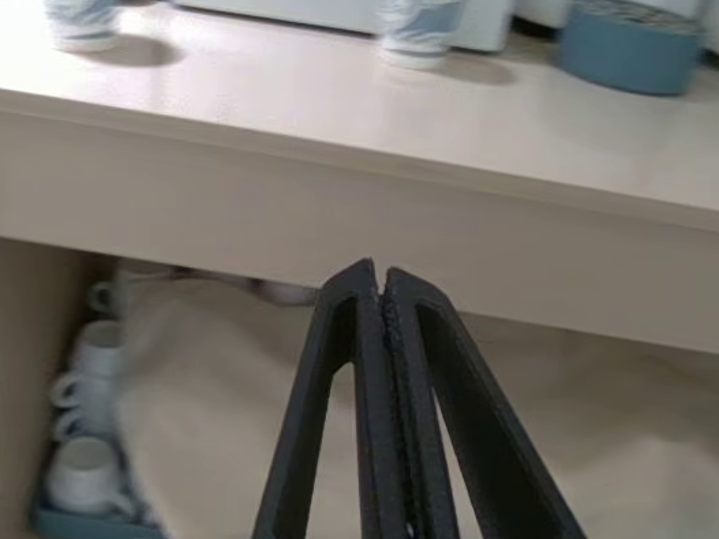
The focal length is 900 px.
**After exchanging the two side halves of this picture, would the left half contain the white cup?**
no

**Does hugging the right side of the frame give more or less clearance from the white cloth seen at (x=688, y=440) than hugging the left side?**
less

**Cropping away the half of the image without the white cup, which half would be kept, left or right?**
left

